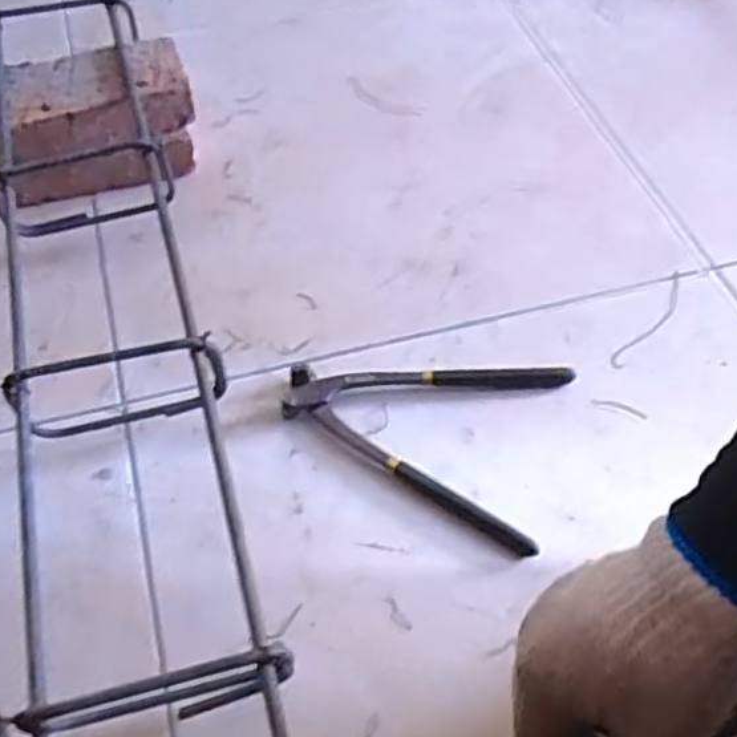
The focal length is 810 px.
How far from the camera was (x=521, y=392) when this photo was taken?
24.28 inches

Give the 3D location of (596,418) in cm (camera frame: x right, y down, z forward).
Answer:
(17.0, 3.8, 61.0)

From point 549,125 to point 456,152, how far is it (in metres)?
0.106

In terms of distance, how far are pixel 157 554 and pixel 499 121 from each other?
543 mm

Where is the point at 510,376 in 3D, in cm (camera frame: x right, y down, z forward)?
(10.8, 0.6, 62.0)

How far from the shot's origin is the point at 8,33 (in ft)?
2.878

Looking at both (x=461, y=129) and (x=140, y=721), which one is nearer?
(x=140, y=721)

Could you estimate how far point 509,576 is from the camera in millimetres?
530

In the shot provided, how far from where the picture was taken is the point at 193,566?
53.3 centimetres

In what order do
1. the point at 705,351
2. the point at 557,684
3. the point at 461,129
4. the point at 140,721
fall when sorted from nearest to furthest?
the point at 557,684
the point at 140,721
the point at 705,351
the point at 461,129

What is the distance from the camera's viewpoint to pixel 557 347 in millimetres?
645

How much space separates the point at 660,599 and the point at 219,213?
1.745 ft

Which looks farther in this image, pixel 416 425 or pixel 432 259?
pixel 432 259

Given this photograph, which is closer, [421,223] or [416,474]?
[416,474]

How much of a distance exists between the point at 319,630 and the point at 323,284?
29.3 cm

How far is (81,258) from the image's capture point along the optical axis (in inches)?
26.91

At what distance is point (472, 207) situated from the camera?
0.748 metres

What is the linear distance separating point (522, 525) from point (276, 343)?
0.783 ft

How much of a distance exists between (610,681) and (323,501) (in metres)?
0.260

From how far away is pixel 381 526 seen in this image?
550 millimetres

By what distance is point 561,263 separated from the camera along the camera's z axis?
2.312 ft

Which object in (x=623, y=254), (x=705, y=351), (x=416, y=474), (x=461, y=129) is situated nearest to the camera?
(x=416, y=474)

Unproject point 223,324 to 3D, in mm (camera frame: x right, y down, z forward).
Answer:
(-118, -36, 654)
